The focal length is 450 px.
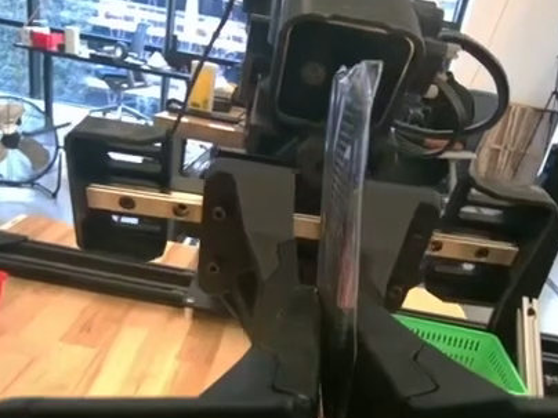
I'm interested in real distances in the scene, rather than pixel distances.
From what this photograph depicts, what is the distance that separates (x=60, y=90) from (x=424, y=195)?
14.621 ft

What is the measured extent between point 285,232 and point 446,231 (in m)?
0.076

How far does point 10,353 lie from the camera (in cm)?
46.9

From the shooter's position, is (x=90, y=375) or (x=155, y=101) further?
(x=155, y=101)

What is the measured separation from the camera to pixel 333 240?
85 millimetres

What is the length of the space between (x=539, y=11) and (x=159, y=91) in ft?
10.393

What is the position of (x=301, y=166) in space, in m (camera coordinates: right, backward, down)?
(0.009, -0.174, -0.016)

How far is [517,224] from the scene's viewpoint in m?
0.181

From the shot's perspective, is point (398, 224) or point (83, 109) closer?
point (398, 224)

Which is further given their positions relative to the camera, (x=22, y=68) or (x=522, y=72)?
(x=22, y=68)

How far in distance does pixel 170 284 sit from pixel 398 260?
0.514 metres

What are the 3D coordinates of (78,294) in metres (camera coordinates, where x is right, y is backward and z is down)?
(-0.265, -0.592, 0.114)

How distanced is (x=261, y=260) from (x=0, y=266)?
23.56 inches

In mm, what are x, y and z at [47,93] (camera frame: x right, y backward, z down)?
(-2022, -3987, -1011)

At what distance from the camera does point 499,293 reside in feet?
0.624

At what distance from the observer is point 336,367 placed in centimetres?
8.6

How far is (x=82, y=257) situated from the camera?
65.5 centimetres

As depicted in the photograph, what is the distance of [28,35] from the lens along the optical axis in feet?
12.103

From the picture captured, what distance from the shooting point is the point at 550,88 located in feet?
12.265

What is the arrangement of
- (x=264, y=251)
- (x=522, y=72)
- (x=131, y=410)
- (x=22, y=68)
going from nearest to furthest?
(x=131, y=410) < (x=264, y=251) < (x=522, y=72) < (x=22, y=68)

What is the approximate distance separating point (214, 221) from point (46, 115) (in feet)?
11.146

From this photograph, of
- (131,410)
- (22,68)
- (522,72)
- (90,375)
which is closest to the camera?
(131,410)

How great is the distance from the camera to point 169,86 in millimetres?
3644
